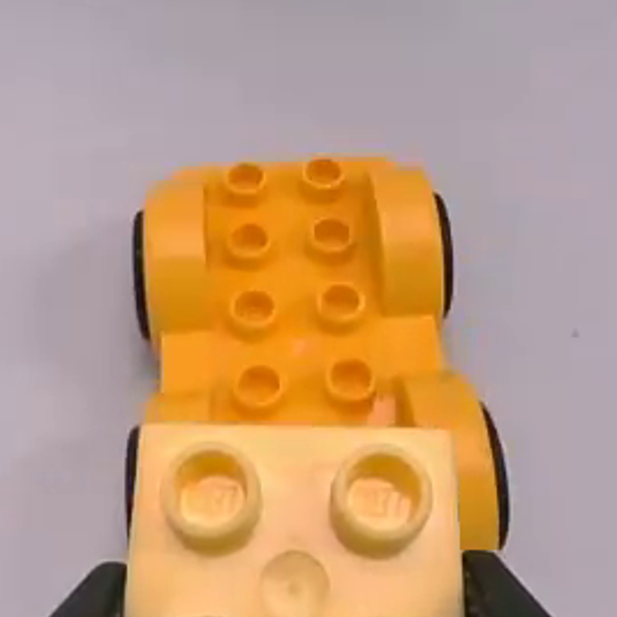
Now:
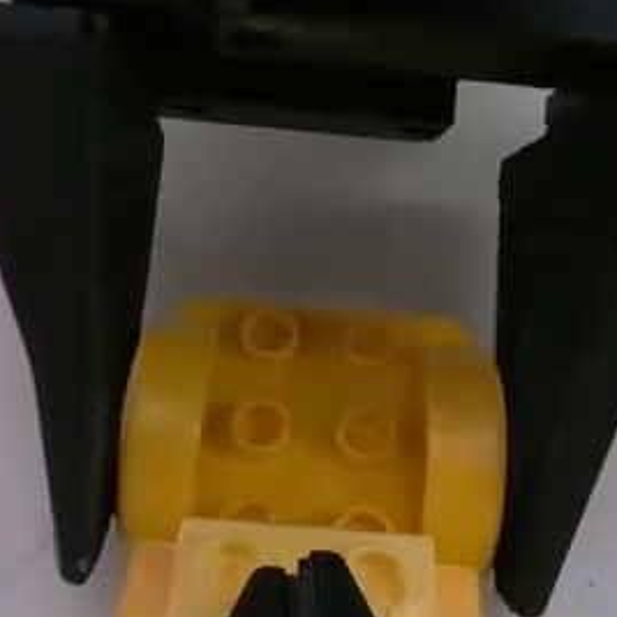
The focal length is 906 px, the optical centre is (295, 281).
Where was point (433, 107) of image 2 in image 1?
moved
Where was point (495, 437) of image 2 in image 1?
moved
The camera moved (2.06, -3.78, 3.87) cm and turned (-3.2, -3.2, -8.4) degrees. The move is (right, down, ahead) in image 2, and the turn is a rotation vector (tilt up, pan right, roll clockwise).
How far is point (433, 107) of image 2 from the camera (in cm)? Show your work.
Same point in image 1: it moved, so can't triangulate
Estimated depth ≈ 14.6 cm
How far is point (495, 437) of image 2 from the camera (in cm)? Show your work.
Same point in image 1: it moved, so can't triangulate
Estimated depth ≈ 12.6 cm
